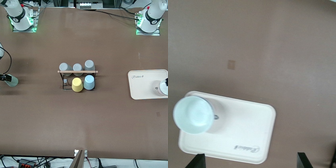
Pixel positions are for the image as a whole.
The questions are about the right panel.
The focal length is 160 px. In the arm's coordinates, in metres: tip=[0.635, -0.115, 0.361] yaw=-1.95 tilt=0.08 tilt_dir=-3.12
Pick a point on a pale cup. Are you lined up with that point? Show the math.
Pale cup: pixel (193, 115)
Where the gripper would land: (255, 98)
Error right in the image ≈ -0.204 m
Error up in the image ≈ -0.047 m
Image right, in the arm's axes = (cos(yaw), sin(yaw)) = (cos(-1.95), sin(-1.95)) = (-0.370, -0.929)
Image up, in the arm's axes = (-sin(yaw), cos(yaw)) = (0.929, -0.370)
Move = error right × image right + error up × image up = -0.204 × (-0.370, -0.929) + (-0.047) × (0.929, -0.370) = (0.032, 0.207) m
Target = tip + move = (0.635, -0.115) + (0.032, 0.207) = (0.667, 0.092) m
Distance to move = √(0.032² + 0.207²) = 0.209 m
Lined up (within 0.02 m)? 0.209 ≥ 0.02, so no
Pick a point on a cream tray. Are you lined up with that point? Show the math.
Cream tray: pixel (248, 127)
Where the gripper would land: (255, 98)
Error right in the image ≈ -0.026 m
Error up in the image ≈ -0.102 m
Image right, in the arm's axes = (cos(yaw), sin(yaw)) = (cos(-1.95), sin(-1.95)) = (-0.370, -0.929)
Image up, in the arm's axes = (-sin(yaw), cos(yaw)) = (0.929, -0.370)
Move = error right × image right + error up × image up = -0.026 × (-0.370, -0.929) + (-0.102) × (0.929, -0.370) = (-0.085, 0.062) m
Target = tip + move = (0.635, -0.115) + (-0.085, 0.062) = (0.550, -0.053) m
Distance to move = √((-0.085)² + 0.062²) = 0.105 m
Lined up (within 0.02 m)? 0.105 ≥ 0.02, so no
